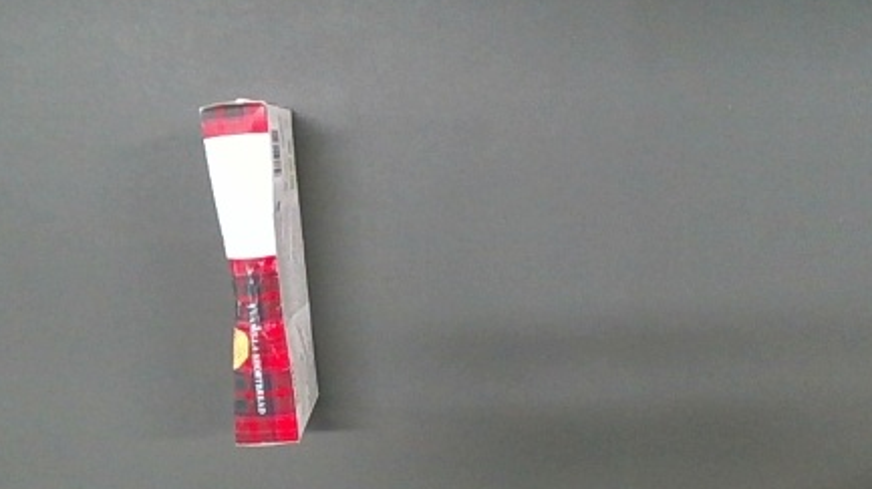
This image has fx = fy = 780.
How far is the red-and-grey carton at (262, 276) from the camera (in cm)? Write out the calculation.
Actual size ≈ 21.1 cm
Endpoints: (243, 99), (281, 443)
Apparent size = √((281 - 243)² + (443 - 99)²) = 346 px
Distance = focal length · actual size / apparent size = 780 · 21.1 / 346 = 47.6 cm
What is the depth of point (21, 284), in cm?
54.5
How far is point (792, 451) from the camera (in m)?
0.57
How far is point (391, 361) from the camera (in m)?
0.56
